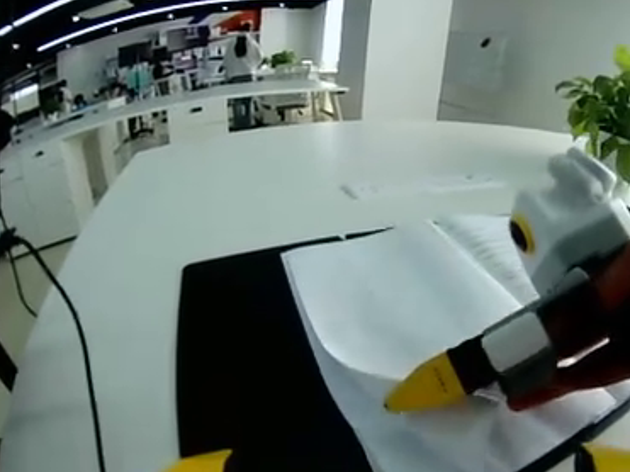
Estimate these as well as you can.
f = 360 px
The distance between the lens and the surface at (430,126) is 1.06 m.
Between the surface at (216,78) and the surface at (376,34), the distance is 2.68 m.
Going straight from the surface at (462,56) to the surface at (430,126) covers 2.69 m.
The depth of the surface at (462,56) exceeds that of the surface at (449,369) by 2.89 m.
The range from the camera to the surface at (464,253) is 0.36 m.
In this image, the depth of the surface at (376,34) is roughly 2.50 m.
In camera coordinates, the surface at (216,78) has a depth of 4.42 m.
